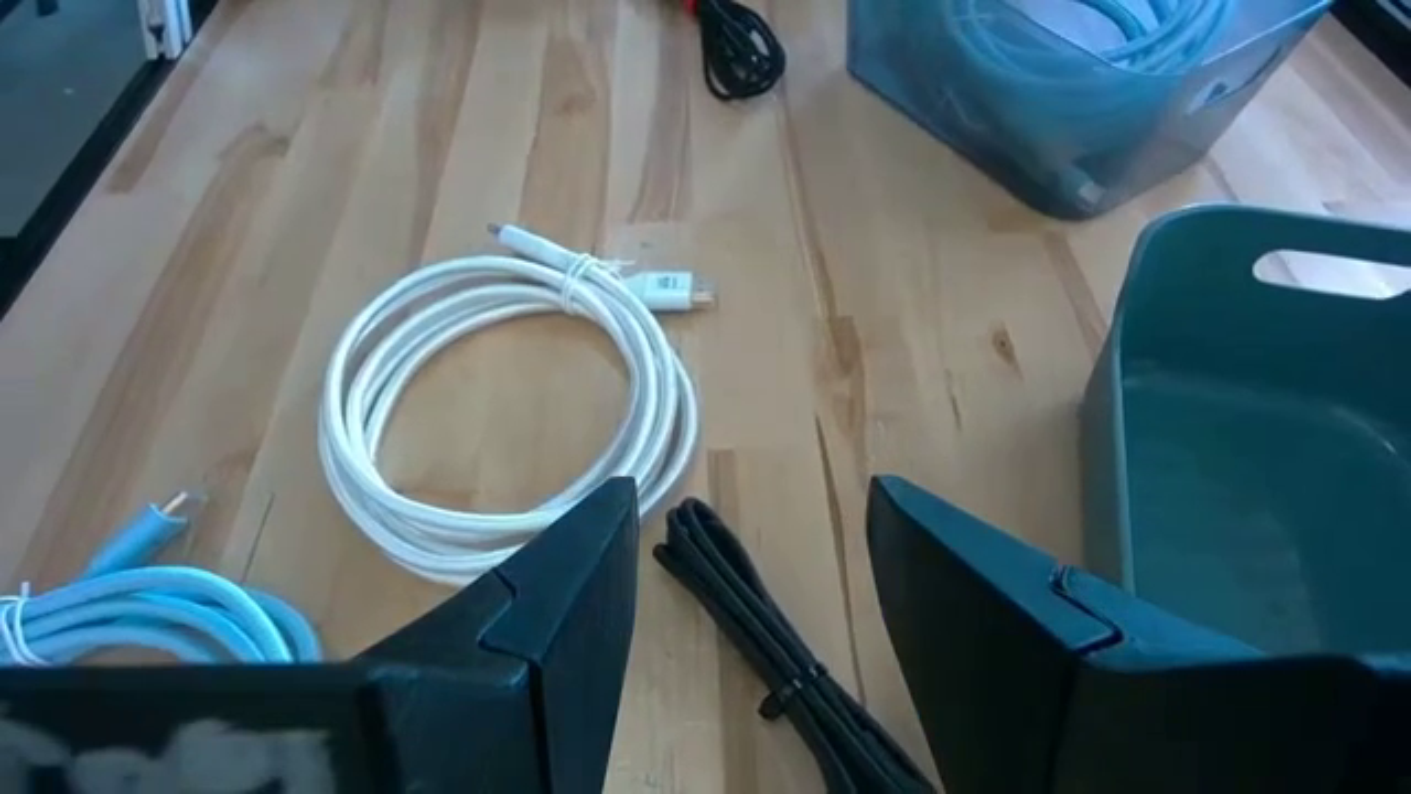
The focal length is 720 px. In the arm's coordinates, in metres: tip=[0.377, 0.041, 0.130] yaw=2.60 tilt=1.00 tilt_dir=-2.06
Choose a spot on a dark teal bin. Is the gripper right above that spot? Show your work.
Dark teal bin: at (1246, 404)
Where the gripper would land: (769, 720)
Error right in the picture: about 0.192 m
Error up in the picture: about 0.113 m
Picture right, in the arm's axes = (cos(yaw), sin(yaw)) = (cos(2.60), sin(2.60)) = (-0.857, 0.516)
Picture up, in the arm's axes = (-sin(yaw), cos(yaw)) = (-0.516, -0.857)
Move = error right * picture right + error up * picture up = 0.192 * (-0.857, 0.516) + 0.113 * (-0.516, -0.857) = (-0.223, 0.002) m
Goal = tip + move = (0.377, 0.041) + (-0.223, 0.002) = (0.154, 0.043) m
Distance to move = sqrt((-0.223)^2 + 0.002^2) = 0.223 m
Lined up (within 0.02 m)? 0.223 >= 0.02, so no
